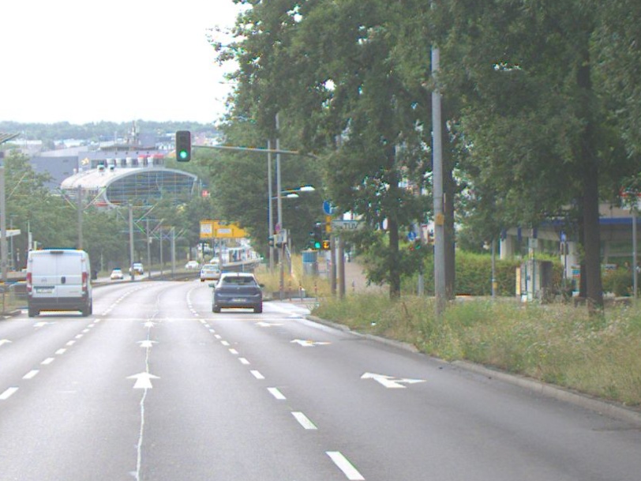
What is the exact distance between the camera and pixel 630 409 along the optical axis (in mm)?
28263

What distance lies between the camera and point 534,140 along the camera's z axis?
3710 cm

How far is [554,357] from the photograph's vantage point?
35052mm

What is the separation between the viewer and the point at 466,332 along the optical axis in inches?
1909

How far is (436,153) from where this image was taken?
60386 millimetres

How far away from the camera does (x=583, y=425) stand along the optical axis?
2647 centimetres

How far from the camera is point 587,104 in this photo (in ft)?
123

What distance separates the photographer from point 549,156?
123ft

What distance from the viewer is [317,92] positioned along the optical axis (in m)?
58.1
